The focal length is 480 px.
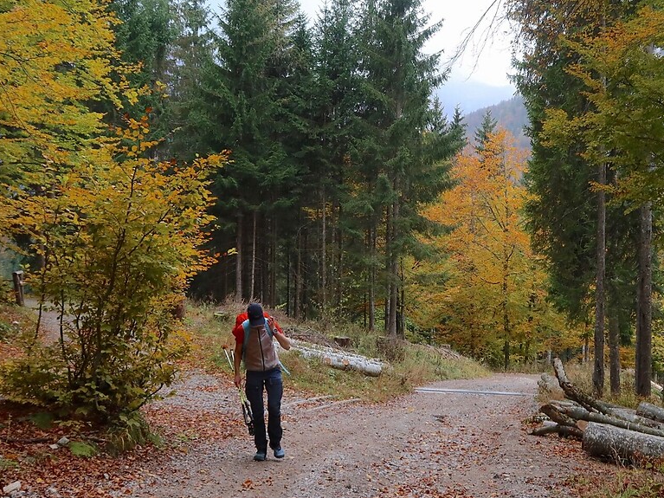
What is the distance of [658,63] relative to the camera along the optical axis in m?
6.19

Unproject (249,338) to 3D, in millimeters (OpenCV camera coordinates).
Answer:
(-920, 1038, 5813)

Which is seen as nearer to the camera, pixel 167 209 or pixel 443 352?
pixel 167 209

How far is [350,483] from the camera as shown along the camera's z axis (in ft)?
17.0

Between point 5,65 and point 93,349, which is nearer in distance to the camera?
point 93,349

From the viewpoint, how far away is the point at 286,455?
6.01m

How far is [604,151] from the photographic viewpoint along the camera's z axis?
9.93 meters

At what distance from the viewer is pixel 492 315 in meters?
24.7

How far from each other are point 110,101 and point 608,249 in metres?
17.8

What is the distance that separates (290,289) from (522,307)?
1279 centimetres

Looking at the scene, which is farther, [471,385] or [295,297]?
[295,297]

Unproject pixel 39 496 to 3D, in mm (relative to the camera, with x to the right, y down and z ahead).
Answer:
(-2290, 1974, 4250)

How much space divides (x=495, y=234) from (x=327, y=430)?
17.7m

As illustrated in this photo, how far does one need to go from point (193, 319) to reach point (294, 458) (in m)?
10.6

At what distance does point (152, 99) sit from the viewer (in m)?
20.6

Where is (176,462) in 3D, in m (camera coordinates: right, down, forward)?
(-1.66, 2.33, 5.59)

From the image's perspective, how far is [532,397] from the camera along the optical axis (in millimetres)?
11741

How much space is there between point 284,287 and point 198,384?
71.5ft

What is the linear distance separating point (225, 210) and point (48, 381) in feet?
52.1

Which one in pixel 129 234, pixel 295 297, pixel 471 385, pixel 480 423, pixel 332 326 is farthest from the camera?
pixel 295 297

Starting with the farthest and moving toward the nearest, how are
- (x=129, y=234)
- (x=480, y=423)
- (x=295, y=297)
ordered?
(x=295, y=297), (x=480, y=423), (x=129, y=234)

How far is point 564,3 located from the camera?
442cm

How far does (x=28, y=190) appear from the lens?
1432 centimetres
